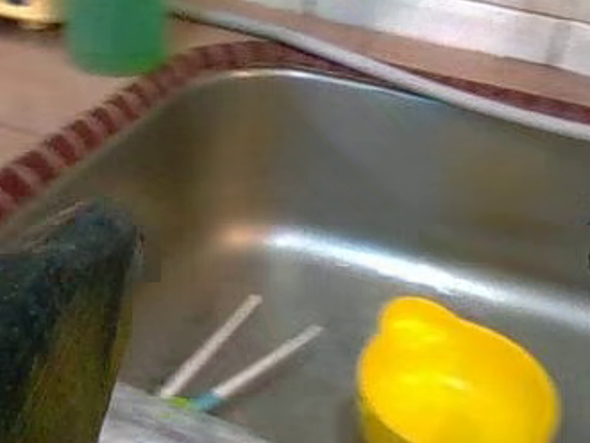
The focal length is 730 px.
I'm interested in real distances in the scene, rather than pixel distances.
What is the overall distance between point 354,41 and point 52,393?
0.482 meters

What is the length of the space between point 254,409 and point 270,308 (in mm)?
85

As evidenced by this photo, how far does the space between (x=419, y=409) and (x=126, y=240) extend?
0.326 m

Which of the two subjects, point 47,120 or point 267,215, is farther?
point 267,215

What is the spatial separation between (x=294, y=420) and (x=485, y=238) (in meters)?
0.188

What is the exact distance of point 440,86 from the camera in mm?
466

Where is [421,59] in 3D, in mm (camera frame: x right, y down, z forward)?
(90, -117, 510)

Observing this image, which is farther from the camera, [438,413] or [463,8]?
[463,8]

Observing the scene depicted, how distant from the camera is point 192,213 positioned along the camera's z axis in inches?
19.35

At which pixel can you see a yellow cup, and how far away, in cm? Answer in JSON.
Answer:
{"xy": [458, 402], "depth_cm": 39.8}

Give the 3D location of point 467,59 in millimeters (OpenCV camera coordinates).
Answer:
(126, -119, 517)

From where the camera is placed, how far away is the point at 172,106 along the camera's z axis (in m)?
0.441

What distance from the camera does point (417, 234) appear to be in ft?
1.693

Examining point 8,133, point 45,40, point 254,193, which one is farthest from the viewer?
point 254,193

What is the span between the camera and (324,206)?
526mm

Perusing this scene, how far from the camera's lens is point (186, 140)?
1.516 ft

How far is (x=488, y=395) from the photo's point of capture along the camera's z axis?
0.397 meters

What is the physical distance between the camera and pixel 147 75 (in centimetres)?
43.4
